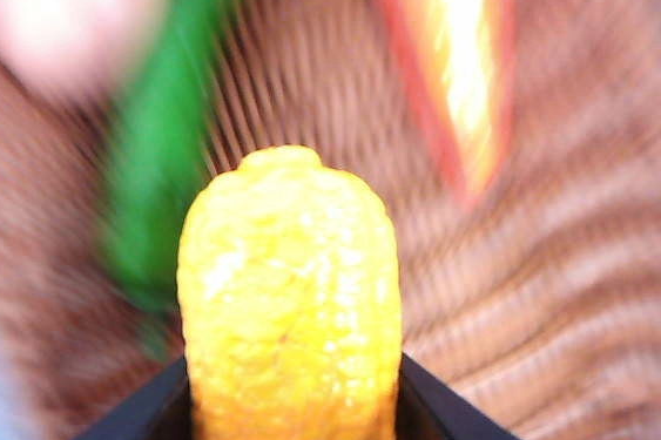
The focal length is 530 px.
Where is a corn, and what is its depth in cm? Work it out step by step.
Position in the image: (292, 331)
Edges: (183, 332), (402, 332)
Size in pixels = 402 - 183 = 219 px
Real size ≈ 4.1 cm
Distance from the camera = focal length × real size / size in pixels = 530 × 4.1 / 219 = 9.9 cm
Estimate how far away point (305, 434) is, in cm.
9.6
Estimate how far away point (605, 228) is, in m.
0.171
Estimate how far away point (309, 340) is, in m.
0.093
